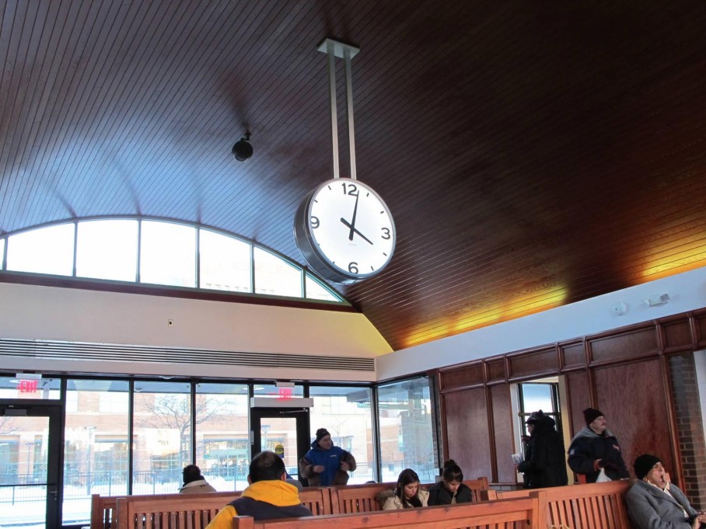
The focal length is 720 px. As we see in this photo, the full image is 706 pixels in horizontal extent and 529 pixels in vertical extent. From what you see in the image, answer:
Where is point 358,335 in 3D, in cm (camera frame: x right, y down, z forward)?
(9, 117, 1171)

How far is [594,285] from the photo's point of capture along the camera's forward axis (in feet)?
27.1

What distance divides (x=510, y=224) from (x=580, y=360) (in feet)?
5.84

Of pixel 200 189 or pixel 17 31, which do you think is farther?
pixel 200 189

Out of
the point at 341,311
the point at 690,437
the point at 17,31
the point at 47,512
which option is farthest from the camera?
the point at 341,311

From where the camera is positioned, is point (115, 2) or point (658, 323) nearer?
point (115, 2)

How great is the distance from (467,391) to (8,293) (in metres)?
6.36

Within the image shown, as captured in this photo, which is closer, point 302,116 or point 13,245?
point 302,116

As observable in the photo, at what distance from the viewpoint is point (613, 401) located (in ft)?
25.6

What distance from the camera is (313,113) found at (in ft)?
23.4

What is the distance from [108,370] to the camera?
9.60 m

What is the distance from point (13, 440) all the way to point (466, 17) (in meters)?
7.76

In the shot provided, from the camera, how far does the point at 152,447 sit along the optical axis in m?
10.1

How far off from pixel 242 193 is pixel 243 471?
13.9 feet

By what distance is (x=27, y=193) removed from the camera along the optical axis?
835 centimetres

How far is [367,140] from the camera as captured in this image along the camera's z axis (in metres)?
7.58

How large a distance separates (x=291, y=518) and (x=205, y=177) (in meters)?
6.90

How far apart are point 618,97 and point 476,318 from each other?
4.44 m

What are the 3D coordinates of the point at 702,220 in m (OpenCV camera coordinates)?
(3.24, -0.40, 6.72)

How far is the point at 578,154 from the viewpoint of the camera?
22.2 ft

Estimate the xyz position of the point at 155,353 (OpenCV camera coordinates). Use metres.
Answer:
(-2.77, 1.24, 9.99)

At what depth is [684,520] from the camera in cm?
442

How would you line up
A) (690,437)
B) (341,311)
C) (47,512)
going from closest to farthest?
(690,437) < (47,512) < (341,311)
